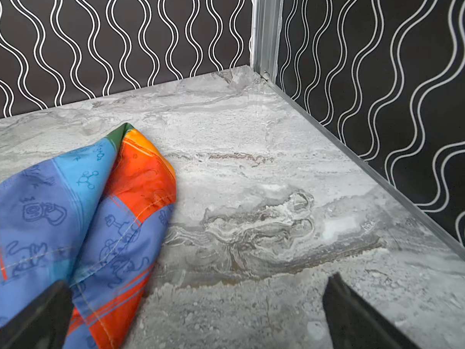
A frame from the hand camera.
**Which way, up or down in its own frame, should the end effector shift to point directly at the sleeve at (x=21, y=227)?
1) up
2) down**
2

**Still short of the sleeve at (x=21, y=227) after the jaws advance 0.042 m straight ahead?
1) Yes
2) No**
1

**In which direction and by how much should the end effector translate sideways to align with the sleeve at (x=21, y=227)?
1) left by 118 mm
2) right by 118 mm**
1

